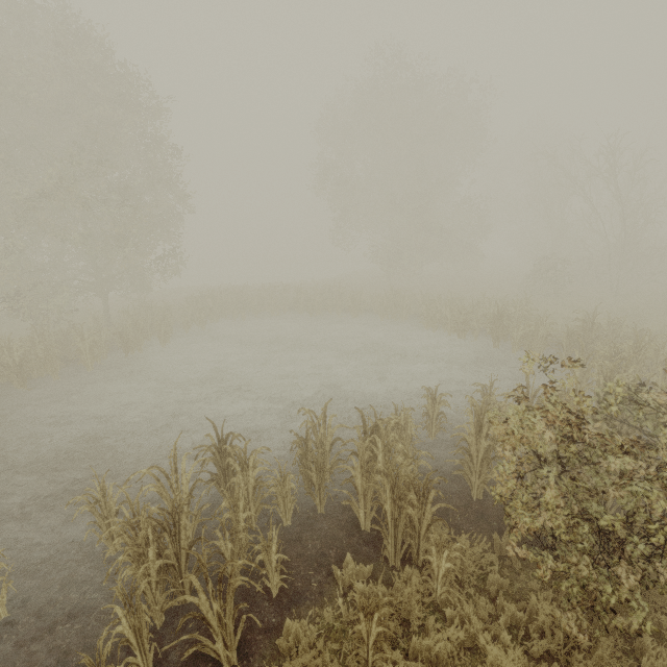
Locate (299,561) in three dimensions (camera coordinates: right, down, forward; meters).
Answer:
(-0.55, 3.70, 5.42)

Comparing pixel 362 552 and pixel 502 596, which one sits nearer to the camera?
pixel 502 596

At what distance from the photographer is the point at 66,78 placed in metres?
15.5

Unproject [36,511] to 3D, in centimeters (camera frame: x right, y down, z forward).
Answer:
(-598, 358, 673)

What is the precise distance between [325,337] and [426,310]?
5.52 meters

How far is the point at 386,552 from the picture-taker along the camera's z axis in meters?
4.95

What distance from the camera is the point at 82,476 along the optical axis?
302 inches

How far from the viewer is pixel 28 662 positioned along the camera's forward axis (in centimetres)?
425

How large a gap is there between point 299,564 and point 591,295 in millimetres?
26196

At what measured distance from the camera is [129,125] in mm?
16453

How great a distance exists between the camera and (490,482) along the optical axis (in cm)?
698

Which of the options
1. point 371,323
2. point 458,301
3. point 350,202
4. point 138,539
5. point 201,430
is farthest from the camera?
point 350,202

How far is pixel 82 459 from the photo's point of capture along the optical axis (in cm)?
831

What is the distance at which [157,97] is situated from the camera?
1655 centimetres

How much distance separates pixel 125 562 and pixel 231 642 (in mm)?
2707

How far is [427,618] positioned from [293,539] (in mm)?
2383

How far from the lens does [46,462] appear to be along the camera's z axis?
27.1ft

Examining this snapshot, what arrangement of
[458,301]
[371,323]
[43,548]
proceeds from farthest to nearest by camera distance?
[371,323], [458,301], [43,548]

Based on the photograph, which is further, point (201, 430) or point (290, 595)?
point (201, 430)

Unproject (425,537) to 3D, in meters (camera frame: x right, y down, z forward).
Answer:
(1.40, 3.09, 5.06)
